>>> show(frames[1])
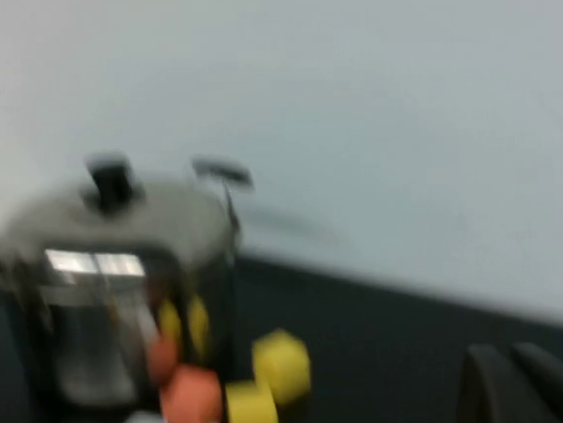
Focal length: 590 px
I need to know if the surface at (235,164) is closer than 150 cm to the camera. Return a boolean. true
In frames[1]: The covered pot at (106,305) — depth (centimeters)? ~43.0 cm
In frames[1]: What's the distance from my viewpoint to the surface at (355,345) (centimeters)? ~52.3 cm
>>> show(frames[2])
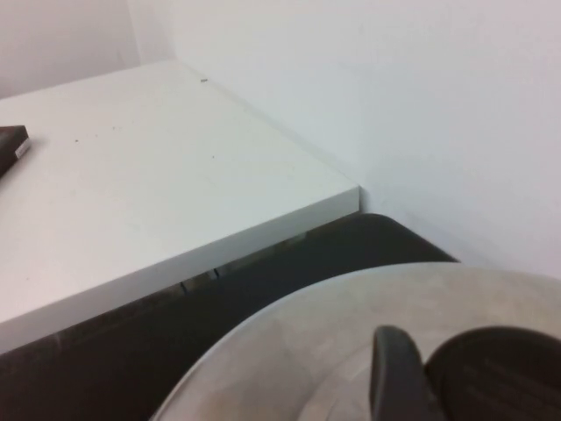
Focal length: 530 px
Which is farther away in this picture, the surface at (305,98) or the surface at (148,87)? the surface at (148,87)
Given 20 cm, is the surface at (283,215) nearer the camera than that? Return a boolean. false
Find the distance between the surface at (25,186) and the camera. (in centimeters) ~63.0 cm
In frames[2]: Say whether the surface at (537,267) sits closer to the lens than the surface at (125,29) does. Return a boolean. true
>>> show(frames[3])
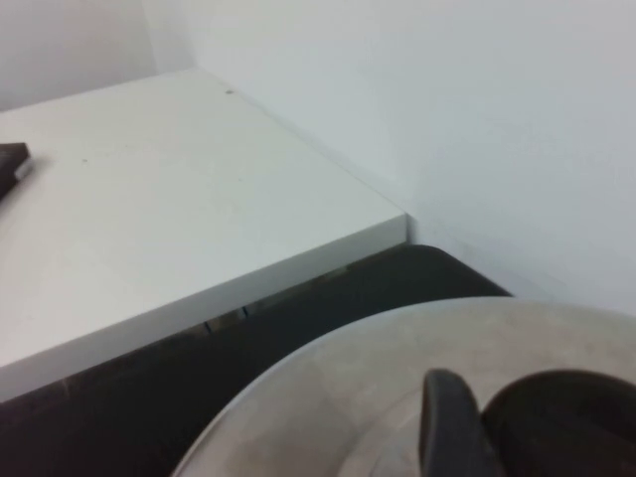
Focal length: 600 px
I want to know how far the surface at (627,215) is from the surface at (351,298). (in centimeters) ~19.5 cm
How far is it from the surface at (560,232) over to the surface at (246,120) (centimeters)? ~46.5 cm
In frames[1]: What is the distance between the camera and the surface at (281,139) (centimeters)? ~63.8 cm
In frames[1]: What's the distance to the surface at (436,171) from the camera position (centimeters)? ~56.9 cm
